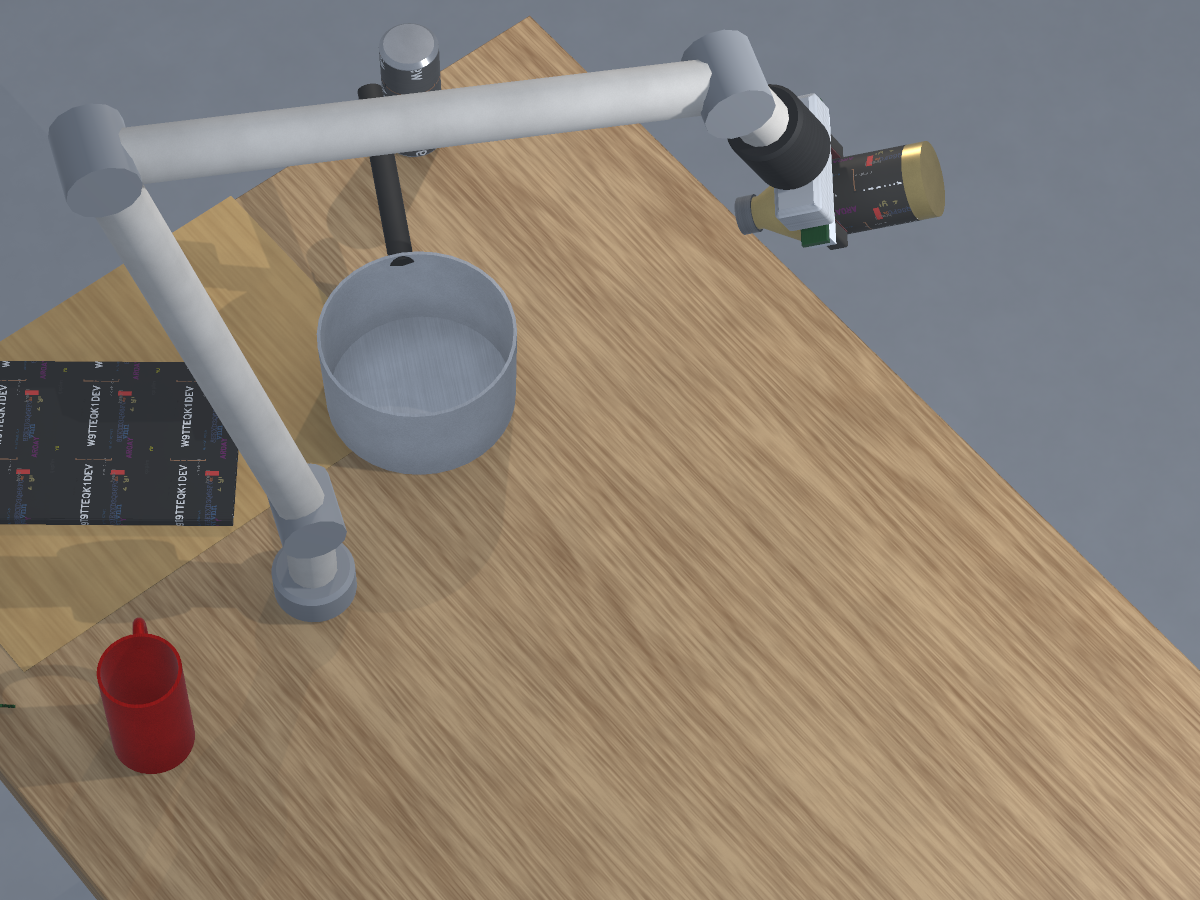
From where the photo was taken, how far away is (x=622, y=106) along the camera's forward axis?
100.07 inches

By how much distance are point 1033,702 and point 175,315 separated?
0.817 metres

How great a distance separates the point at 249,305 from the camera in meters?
3.177

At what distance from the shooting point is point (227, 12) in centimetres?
429.1

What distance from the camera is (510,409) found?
3.098m

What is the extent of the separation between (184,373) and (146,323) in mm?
71

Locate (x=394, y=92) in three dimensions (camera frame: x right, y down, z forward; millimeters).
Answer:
(-182, -317, 3188)

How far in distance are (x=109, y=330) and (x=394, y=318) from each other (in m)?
0.251

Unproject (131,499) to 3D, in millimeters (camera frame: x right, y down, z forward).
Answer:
(-399, 42, 3058)

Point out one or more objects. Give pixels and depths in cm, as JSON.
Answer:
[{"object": "pot", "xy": [416, 349], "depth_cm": 314.8}]

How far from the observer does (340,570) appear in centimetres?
299.3

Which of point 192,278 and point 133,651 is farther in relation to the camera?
point 133,651

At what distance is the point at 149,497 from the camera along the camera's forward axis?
3.059m

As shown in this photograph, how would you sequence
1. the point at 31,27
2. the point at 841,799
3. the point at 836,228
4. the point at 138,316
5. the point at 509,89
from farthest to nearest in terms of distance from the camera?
1. the point at 31,27
2. the point at 138,316
3. the point at 841,799
4. the point at 836,228
5. the point at 509,89

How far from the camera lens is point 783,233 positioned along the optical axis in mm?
2784

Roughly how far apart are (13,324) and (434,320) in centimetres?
102.2

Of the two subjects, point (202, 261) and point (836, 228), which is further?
point (202, 261)

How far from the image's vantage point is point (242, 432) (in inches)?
108.66
